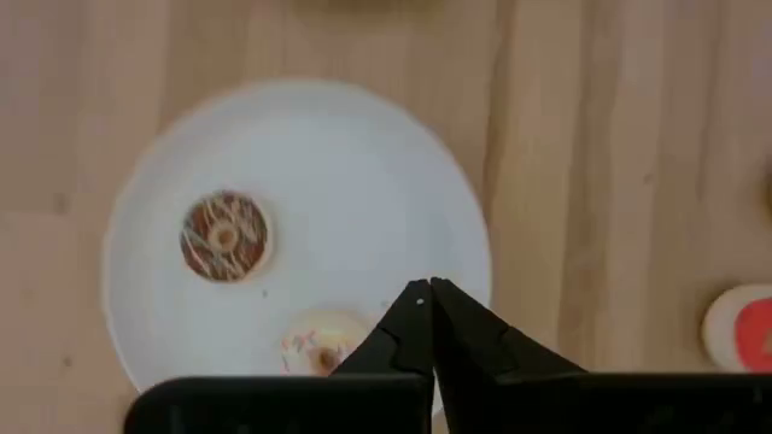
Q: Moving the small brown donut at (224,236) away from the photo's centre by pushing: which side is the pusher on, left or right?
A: right
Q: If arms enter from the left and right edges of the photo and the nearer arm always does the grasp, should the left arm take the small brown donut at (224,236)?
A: yes
